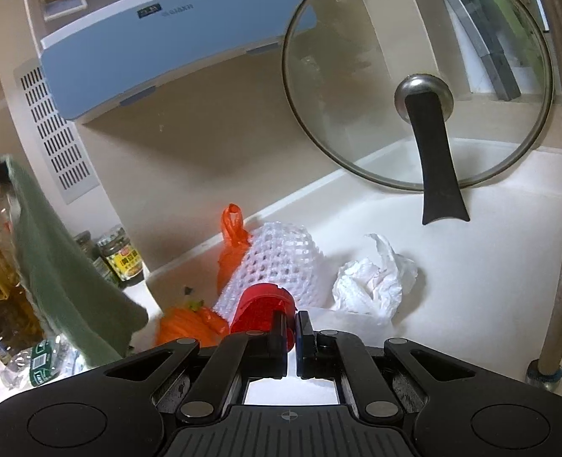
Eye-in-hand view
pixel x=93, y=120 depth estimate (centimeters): 30.8
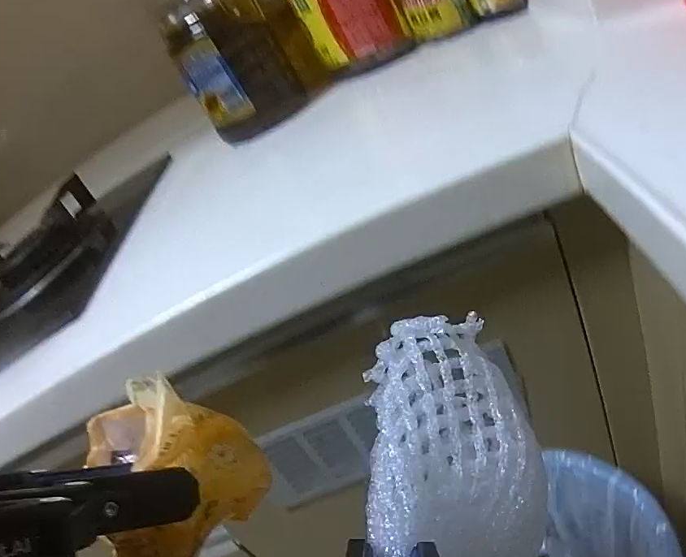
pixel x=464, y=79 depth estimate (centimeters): 49.4
